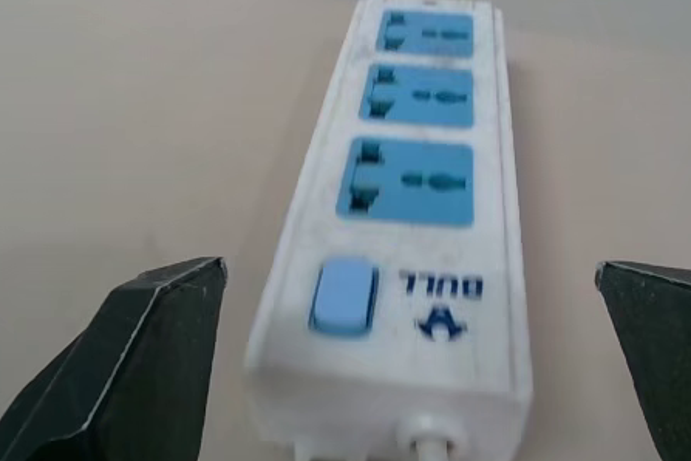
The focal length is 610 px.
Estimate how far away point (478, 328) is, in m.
0.127
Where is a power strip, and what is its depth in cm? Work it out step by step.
Position in the image: (407, 204)
Opposite edges: (277, 250), (519, 231)
Size in the image = √((519 − 277)² + (250 − 231)²) = 243 px
Actual size ≈ 5.8 cm
Depth = focal length × actual size / size in the image = 610 × 5.8 / 243 = 14.6 cm
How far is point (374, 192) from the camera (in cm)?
15.7
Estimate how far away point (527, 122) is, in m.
0.230
